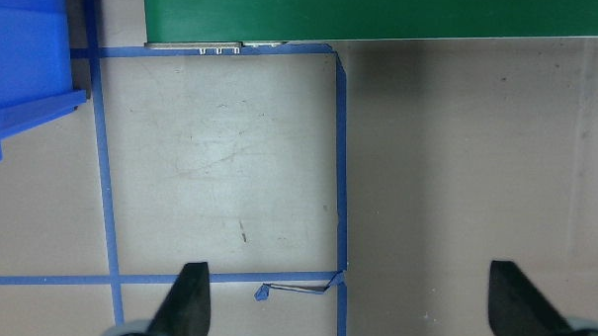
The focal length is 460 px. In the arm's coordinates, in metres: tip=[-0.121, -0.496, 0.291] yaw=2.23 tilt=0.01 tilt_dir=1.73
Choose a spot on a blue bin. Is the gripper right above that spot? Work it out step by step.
Blue bin: pixel (37, 94)
Going straight down, the gripper lands at: (328, 127)
Gap right in the picture ≈ -0.248 m
Gap up in the picture ≈ 0.046 m
Picture right, in the arm's axes = (cos(yaw), sin(yaw)) = (cos(2.23), sin(2.23)) = (-0.612, 0.790)
Picture up, in the arm's axes = (-sin(yaw), cos(yaw)) = (-0.790, -0.612)
Move = gap right × picture right + gap up × picture up = -0.248 × (-0.612, 0.790) + 0.046 × (-0.790, -0.612) = (0.115, -0.224) m
New position = tip + move = (-0.121, -0.496) + (0.115, -0.224) = (-0.006, -0.720) m
Length of the move = √(0.115² + (-0.224)²) = 0.252 m
Lined up (within 0.02 m)? 0.252 ≥ 0.02, so no
